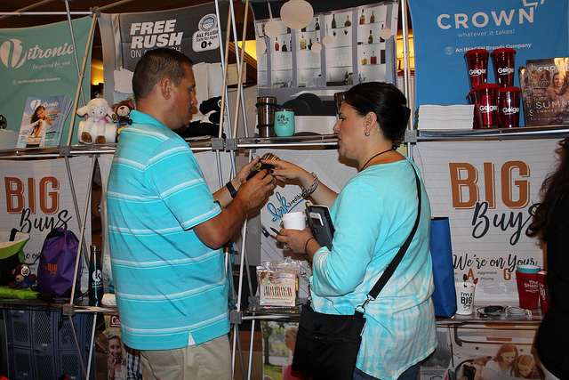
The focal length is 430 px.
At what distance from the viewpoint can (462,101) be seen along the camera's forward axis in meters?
2.21

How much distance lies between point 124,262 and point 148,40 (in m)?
1.72

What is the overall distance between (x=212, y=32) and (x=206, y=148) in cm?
82

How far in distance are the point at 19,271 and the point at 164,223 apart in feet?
5.96

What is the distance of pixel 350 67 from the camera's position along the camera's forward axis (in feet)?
7.61

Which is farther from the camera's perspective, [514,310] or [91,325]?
[91,325]

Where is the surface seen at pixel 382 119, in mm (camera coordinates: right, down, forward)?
(334, -239, 1448)

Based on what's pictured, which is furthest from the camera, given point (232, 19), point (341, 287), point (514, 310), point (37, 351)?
point (37, 351)

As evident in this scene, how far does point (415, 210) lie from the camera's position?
1.34 meters

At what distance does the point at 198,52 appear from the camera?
8.52 ft

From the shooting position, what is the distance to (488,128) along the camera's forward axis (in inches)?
75.8

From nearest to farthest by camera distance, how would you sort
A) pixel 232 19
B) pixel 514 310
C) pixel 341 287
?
pixel 341 287 → pixel 514 310 → pixel 232 19

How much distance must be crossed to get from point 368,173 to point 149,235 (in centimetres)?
76

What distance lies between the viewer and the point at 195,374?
153cm

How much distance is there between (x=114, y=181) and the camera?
1495mm

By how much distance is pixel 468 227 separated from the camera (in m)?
2.19

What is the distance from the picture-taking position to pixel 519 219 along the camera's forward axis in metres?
2.15

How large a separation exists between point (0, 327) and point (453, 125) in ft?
10.1

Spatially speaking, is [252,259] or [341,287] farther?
[252,259]

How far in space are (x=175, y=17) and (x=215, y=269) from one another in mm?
1796

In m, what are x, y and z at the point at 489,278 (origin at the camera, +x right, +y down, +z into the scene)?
(1.04, 0.45, 2.16)

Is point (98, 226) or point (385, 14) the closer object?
point (385, 14)

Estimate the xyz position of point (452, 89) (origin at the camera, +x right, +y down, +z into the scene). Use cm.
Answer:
(87, -52, 222)
